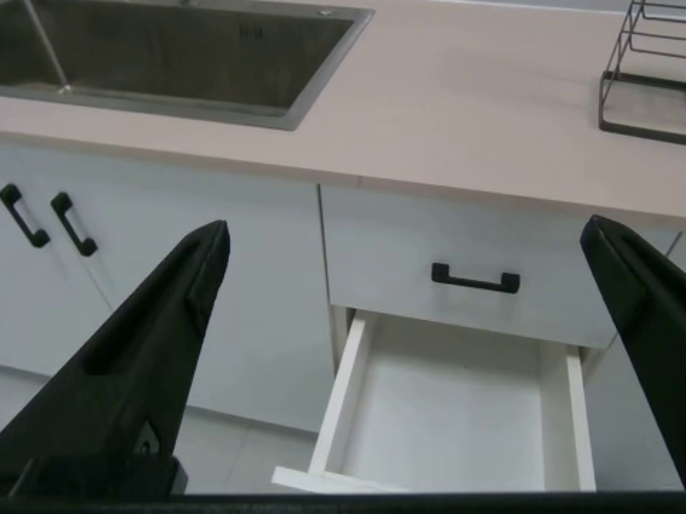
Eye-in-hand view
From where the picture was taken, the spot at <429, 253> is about 54.7 cm away.
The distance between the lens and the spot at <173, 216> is 60.5 cm.
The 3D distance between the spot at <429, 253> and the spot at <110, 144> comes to 37.4 cm.
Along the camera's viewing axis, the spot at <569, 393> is 60.4 cm out.
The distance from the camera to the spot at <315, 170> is 48.8 cm.
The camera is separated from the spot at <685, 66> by 67.9 cm.
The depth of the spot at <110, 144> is 53.6 cm.
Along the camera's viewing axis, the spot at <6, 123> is 57.7 cm out.
